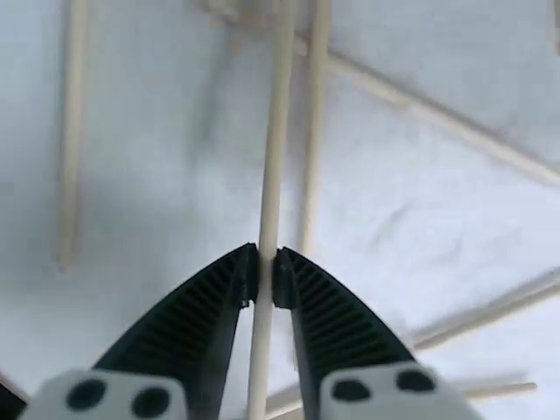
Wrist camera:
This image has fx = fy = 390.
Depth of the spot at (536, 341) minus depth of the spot at (420, 115)?
[A] 1.0 in
[B] 1.4 in
[A] 1.0 in
Estimate how far from the lens the spot at (109, 387) is.
[A] 1.0 in
[B] 1.7 in
[C] 0.6 in
[D] 2.9 in
[D] 2.9 in
Please compare the spot at (475, 270) and the spot at (166, 16) and say which is nearer to the camera.
[A] the spot at (475, 270)
[B] the spot at (166, 16)
[B] the spot at (166, 16)
Tell me how far into the scene the spot at (52, 59) sits, measured from the camera.
[A] 9.1 in
[B] 5.6 in
[C] 3.4 in
[B] 5.6 in
How far back from the lens is the spot at (92, 17)?
[A] 8.9 in
[B] 2.1 in
[C] 3.4 in
[D] 5.5 in
[D] 5.5 in
Work out how far the spot at (475, 270) is from the spot at (166, 16).
[A] 18.5 in
[B] 6.2 in
[C] 32.1 in
[D] 10.7 in
[B] 6.2 in
How long would a straight line from the spot at (92, 17) to the spot at (109, 387) be?
[A] 10.5 in
[B] 4.9 in
[B] 4.9 in
The spot at (420, 115) and the spot at (536, 341): distance?
[A] 2.9 in
[B] 4.5 in
[C] 7.0 in
[D] 1.9 in
[B] 4.5 in
